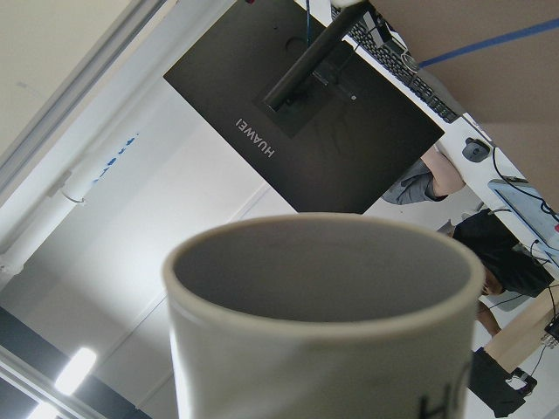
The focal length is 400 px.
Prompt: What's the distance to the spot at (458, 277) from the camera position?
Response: About 10.9 centimeters.

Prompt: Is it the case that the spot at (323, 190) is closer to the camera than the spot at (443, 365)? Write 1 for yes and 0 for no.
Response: 0

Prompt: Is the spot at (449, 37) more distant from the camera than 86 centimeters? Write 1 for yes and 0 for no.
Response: 0

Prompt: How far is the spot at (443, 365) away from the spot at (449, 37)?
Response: About 59.5 centimeters.

